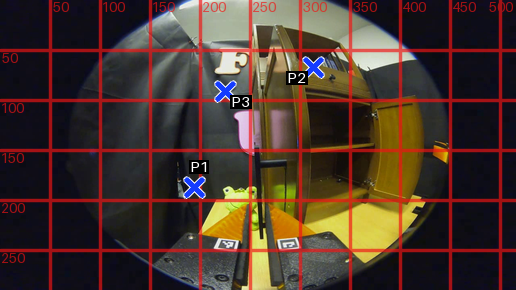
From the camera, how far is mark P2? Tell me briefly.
Roughly 35.8cm from the viewpoint.
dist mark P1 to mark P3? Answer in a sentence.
The distance is about 65.7cm.
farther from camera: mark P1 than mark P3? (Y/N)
N.
